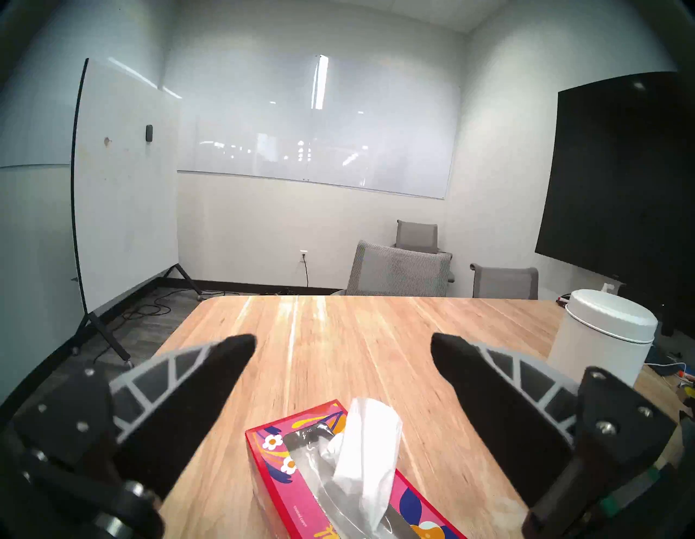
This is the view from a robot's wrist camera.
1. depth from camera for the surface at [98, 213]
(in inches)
53.7
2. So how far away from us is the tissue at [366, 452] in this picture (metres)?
0.222
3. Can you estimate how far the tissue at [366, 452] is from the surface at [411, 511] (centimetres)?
6.7
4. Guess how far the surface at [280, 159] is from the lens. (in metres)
2.525
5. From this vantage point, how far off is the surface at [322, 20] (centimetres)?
223.1
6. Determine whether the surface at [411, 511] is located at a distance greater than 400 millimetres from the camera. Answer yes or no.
No.
